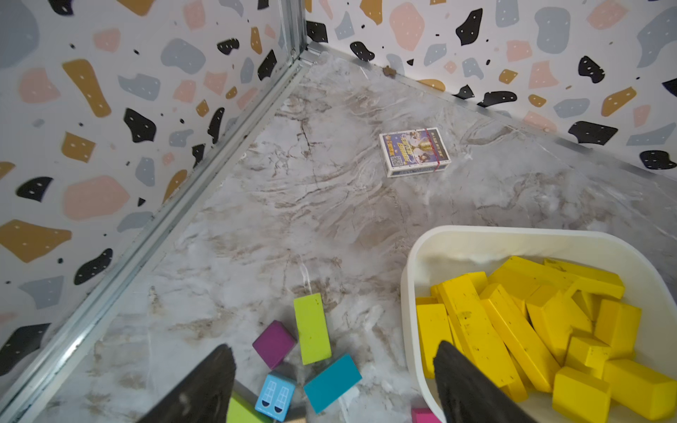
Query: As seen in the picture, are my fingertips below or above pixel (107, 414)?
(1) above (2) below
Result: (1)
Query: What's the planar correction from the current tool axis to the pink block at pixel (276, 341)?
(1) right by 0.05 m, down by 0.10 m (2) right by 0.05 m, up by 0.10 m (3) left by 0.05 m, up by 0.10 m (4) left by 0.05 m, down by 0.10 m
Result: (4)
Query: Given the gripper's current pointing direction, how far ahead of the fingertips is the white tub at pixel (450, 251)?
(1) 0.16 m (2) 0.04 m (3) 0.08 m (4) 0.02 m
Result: (1)
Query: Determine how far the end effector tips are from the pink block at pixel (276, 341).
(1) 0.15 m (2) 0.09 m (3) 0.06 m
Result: (1)
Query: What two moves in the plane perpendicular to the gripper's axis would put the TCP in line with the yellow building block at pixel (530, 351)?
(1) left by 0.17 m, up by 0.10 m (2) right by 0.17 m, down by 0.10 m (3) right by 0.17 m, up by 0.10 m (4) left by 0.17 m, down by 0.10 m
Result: (2)
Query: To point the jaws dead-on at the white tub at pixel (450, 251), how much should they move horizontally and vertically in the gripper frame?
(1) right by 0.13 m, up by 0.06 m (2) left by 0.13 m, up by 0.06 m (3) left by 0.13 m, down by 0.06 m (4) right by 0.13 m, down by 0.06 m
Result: (4)
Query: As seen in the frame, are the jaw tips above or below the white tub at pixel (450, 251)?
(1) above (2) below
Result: (2)
